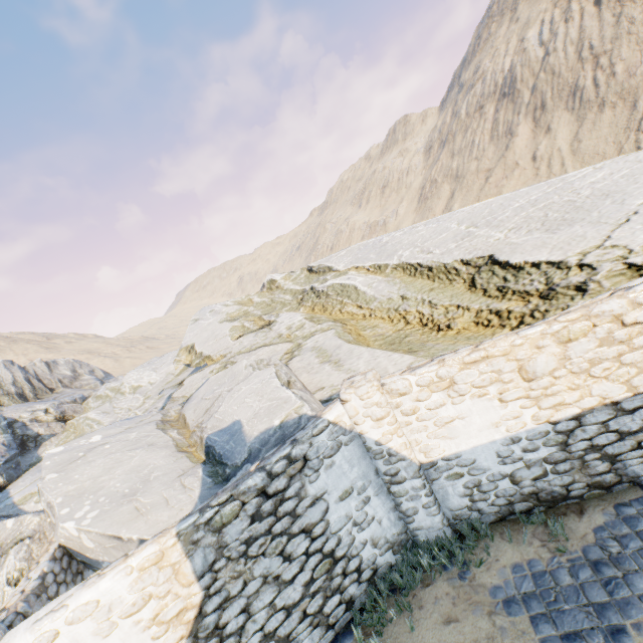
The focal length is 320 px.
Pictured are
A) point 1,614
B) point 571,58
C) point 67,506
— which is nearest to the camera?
point 1,614

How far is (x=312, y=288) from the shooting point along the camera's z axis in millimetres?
12773

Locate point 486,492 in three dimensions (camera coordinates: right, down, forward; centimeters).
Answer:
(280, 290, 545)

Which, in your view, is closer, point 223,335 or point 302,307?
point 302,307

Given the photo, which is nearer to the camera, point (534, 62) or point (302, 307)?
point (302, 307)

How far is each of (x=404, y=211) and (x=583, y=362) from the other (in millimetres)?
61015

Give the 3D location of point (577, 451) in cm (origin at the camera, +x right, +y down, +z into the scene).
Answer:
(401, 204, 505)

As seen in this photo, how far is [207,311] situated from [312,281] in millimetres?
6985

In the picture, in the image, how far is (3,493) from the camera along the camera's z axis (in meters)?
11.2

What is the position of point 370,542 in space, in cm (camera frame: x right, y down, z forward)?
(83, 376, 548)

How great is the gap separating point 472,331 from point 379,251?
4.75 meters

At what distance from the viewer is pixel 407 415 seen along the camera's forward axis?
17.7 ft

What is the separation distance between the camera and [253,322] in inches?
520

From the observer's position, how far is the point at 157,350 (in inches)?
2477

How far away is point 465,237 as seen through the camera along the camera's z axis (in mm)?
9750

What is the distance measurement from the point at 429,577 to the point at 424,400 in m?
2.86

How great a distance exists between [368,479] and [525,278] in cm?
592

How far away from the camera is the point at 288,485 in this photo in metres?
5.01

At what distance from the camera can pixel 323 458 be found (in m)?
5.25

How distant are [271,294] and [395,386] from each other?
1080 centimetres

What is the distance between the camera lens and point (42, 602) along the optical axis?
479 cm

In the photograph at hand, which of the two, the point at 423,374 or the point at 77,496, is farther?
the point at 77,496

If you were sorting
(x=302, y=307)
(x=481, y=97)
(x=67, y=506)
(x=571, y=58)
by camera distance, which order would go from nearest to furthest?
(x=67, y=506)
(x=302, y=307)
(x=571, y=58)
(x=481, y=97)
